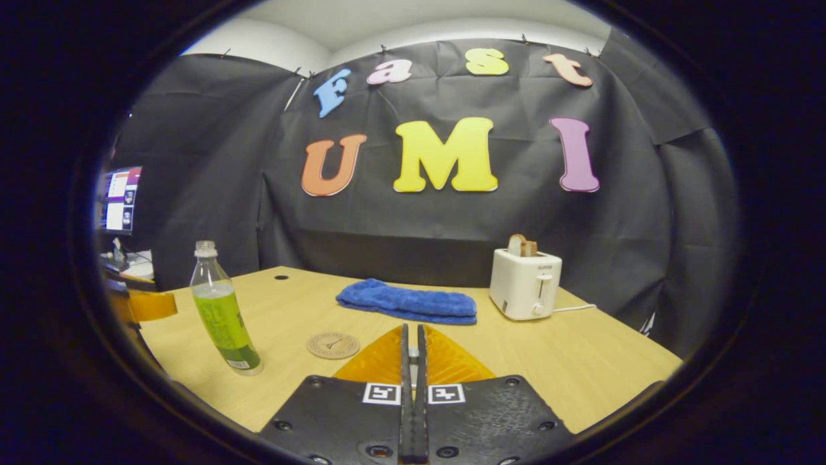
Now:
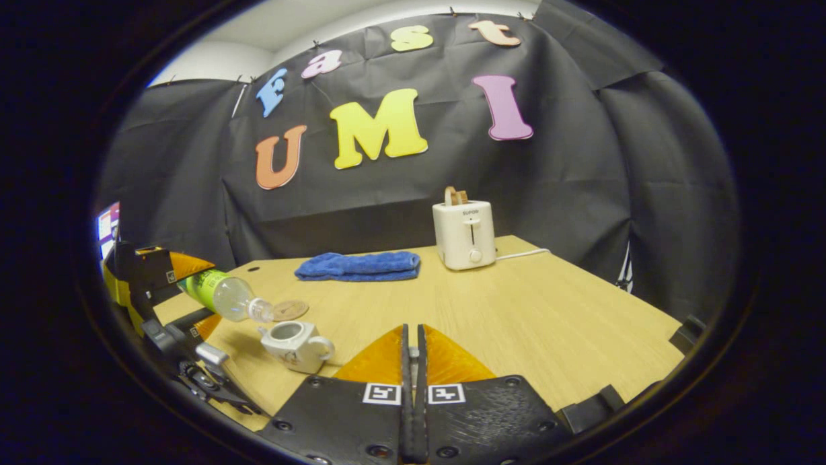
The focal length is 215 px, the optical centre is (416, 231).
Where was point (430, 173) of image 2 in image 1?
[496, 215]
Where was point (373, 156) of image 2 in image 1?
[438, 185]
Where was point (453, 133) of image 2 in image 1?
[524, 176]
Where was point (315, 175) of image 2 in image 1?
[369, 192]
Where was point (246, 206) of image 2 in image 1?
[285, 207]
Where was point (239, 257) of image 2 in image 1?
[265, 258]
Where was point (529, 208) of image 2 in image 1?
[582, 262]
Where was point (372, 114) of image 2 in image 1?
[442, 139]
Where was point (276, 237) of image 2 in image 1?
[311, 247]
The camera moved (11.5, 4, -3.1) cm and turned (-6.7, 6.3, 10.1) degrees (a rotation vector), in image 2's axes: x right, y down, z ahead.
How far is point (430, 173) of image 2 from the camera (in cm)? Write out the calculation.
Same point in image 1: (496, 215)
Lens distortion: too large to triangulate
Estimated depth ≈ 69.4 cm
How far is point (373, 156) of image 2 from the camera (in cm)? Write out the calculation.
Same point in image 1: (438, 185)
Lens distortion: too large to triangulate
Estimated depth ≈ 72.8 cm
